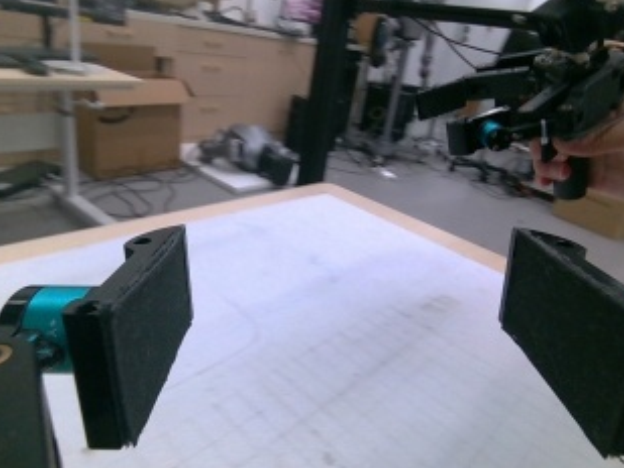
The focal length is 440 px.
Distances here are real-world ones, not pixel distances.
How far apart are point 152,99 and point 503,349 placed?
2352 mm

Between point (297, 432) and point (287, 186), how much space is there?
92.89 inches

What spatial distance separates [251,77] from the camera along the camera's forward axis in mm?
3247

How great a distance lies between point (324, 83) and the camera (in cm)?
147.0

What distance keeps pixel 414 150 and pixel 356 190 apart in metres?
1.287

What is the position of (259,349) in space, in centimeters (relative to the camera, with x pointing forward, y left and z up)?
(36.3, 4.4, -9.6)

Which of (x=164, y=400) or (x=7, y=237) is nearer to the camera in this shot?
(x=164, y=400)

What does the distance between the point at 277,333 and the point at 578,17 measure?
0.318 m

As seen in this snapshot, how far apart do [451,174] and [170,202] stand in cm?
240.8

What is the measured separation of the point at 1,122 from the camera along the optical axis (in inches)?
64.79

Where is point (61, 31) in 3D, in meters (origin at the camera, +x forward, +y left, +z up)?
(2.122, 1.239, 1.004)

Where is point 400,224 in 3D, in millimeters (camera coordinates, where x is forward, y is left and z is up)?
(691, -139, 14)

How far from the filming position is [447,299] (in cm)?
48.7

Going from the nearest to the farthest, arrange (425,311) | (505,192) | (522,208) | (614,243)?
(425,311), (614,243), (522,208), (505,192)

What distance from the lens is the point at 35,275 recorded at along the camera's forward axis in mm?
404

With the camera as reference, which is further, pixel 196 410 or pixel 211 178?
pixel 211 178

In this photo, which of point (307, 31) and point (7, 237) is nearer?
point (7, 237)

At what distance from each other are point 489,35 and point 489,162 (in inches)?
44.73

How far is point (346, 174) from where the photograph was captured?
325.6 cm

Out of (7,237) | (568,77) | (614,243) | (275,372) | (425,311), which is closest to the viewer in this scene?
(568,77)

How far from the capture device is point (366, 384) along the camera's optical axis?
346mm

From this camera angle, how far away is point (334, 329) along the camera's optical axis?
0.404 metres

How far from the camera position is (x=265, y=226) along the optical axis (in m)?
0.583
